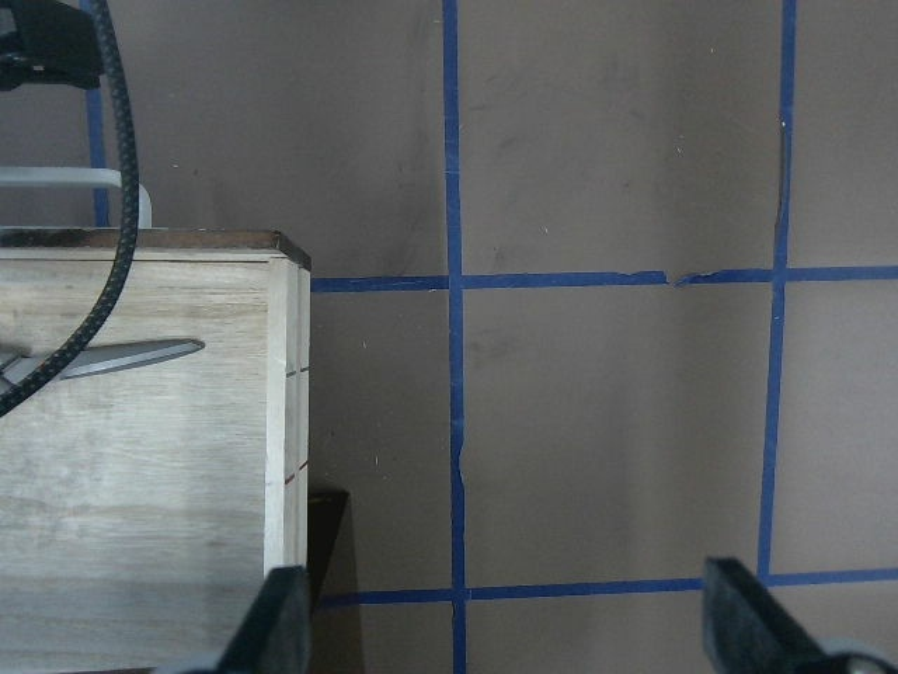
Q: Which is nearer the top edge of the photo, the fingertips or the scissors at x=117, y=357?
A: the scissors at x=117, y=357
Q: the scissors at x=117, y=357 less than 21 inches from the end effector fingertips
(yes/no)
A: yes
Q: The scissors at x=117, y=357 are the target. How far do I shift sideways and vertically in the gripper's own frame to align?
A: left: 7.7 inches, up: 1.1 inches
